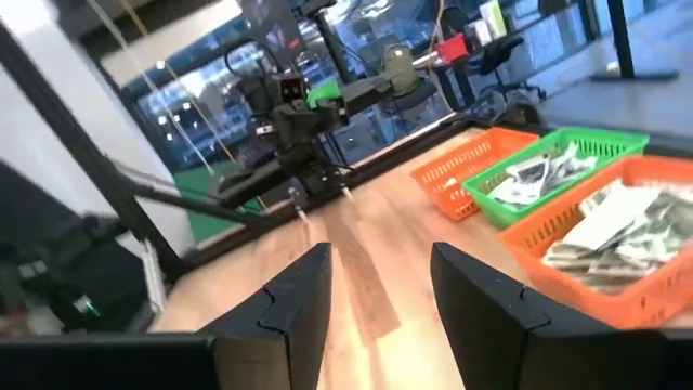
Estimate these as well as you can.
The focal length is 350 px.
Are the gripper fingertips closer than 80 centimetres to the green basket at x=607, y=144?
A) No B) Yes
B) Yes

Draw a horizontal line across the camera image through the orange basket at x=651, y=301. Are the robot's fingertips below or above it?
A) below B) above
B) above

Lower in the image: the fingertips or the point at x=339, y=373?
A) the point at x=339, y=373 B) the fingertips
A) the point at x=339, y=373

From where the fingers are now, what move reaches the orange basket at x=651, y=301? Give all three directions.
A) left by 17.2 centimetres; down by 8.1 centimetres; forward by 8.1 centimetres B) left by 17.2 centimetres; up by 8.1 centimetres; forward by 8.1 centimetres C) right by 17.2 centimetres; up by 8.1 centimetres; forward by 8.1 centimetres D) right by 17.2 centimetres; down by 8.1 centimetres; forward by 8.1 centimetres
D) right by 17.2 centimetres; down by 8.1 centimetres; forward by 8.1 centimetres

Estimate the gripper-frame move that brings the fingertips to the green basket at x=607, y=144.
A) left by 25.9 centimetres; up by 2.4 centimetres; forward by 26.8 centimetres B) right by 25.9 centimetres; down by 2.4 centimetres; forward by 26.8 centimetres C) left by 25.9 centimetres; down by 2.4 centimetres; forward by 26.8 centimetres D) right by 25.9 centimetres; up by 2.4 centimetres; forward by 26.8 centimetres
B) right by 25.9 centimetres; down by 2.4 centimetres; forward by 26.8 centimetres

